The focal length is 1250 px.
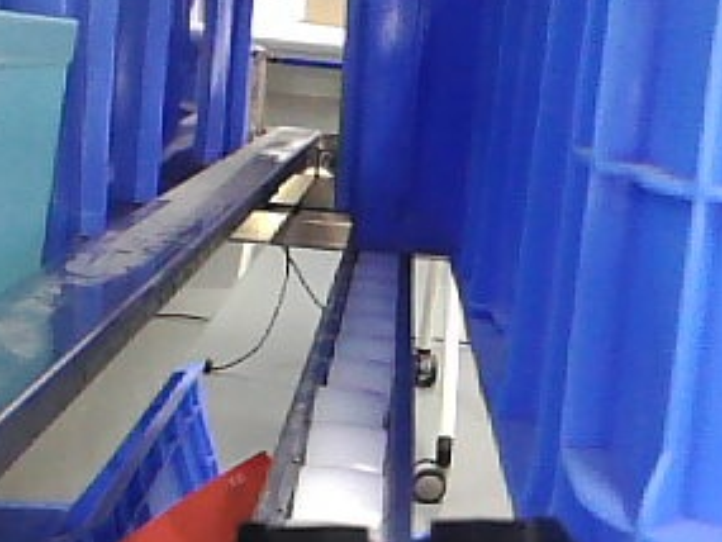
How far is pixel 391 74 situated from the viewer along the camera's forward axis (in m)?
0.612

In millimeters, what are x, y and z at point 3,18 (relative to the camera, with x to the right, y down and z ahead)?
(-108, -76, 383)

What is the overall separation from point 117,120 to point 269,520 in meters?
0.232

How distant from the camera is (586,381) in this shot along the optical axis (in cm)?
23.4

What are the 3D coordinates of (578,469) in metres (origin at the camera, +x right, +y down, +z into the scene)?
(0.040, 0.037, 0.228)

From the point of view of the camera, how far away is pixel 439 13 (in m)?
0.600

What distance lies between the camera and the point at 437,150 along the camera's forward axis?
61.8cm

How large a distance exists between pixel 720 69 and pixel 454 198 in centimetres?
45.0

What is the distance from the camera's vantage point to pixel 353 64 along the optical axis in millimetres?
624

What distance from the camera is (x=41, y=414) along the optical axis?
0.976 ft

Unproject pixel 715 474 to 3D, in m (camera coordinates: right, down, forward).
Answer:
(0.057, 0.033, 0.200)

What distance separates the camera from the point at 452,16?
600 millimetres

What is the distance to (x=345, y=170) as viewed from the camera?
2.109 feet

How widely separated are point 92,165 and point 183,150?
214 mm

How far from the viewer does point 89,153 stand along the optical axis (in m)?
0.500
